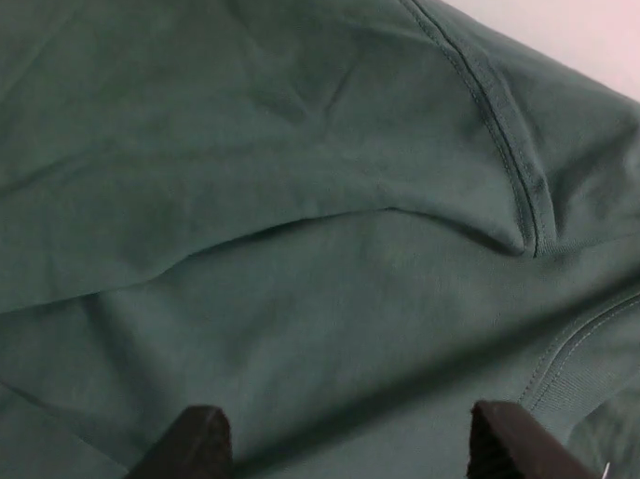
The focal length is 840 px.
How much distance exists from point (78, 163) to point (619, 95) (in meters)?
0.207

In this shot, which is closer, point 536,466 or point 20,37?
point 536,466

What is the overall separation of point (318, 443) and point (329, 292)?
5.4 cm

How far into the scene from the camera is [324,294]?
0.311m

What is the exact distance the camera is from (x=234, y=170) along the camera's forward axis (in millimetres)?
308

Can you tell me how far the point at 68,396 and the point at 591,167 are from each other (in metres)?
0.212

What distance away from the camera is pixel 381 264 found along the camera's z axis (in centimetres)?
31.6

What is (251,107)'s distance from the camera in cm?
31.1

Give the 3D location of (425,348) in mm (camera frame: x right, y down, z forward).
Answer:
(39, 40, 312)

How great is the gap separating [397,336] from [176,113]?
0.115 meters

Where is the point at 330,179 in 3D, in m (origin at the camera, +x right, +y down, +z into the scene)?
(0.004, -0.022, 0.317)

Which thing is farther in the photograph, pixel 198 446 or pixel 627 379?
pixel 627 379

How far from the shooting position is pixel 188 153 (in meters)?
0.305

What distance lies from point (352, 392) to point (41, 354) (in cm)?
11.1

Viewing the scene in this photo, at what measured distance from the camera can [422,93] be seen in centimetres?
32.0

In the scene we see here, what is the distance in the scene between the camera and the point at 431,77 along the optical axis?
32.0cm

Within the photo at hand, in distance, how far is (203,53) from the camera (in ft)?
1.017

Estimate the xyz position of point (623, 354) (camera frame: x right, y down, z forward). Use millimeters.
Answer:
(114, 44, 321)

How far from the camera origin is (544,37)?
0.340 m

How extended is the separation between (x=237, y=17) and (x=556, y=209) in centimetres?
14.2

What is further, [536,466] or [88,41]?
[88,41]
